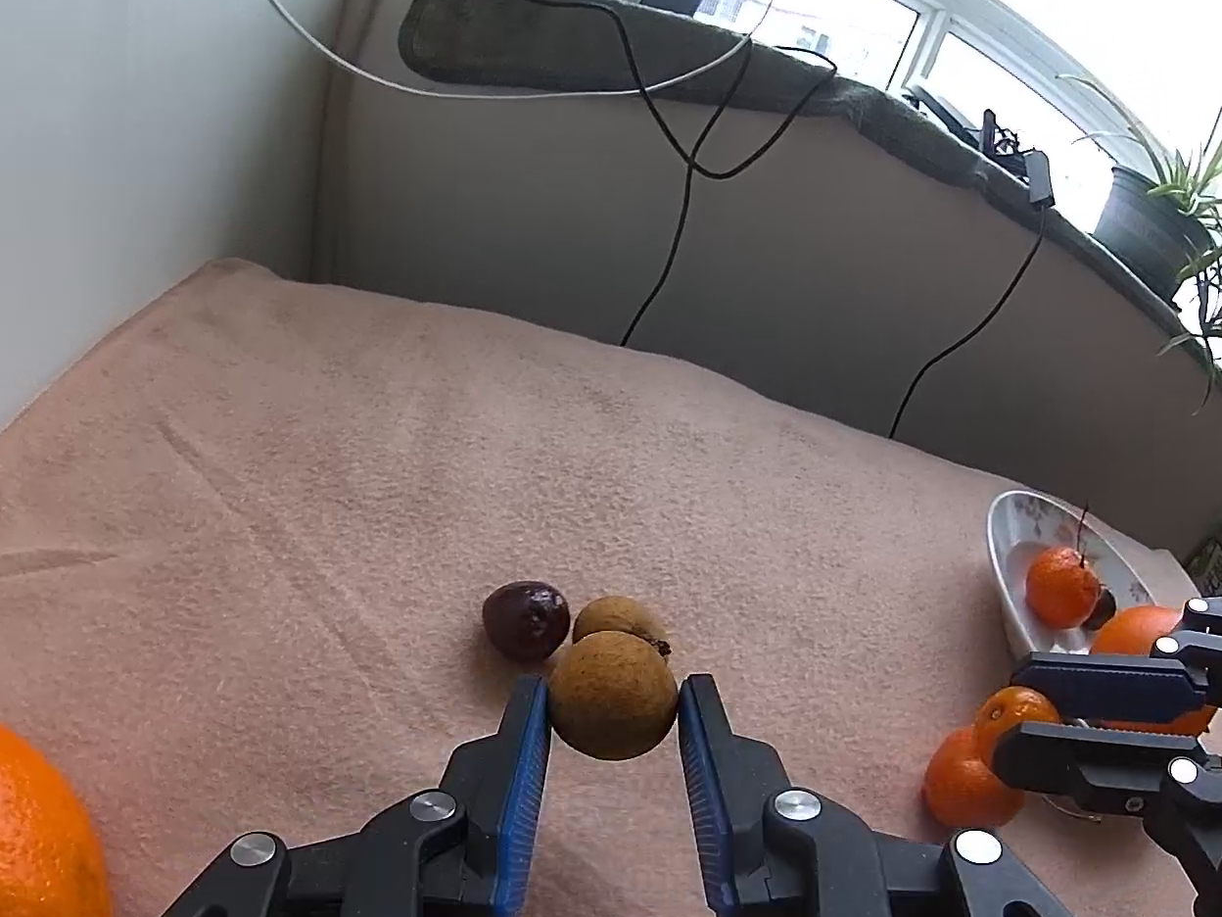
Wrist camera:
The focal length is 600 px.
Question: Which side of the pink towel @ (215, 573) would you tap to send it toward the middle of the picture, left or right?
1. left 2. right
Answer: 1.

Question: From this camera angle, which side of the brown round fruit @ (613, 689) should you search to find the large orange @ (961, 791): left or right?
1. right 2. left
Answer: 1.

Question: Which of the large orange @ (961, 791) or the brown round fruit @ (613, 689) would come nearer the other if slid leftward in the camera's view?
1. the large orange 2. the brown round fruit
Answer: 1.

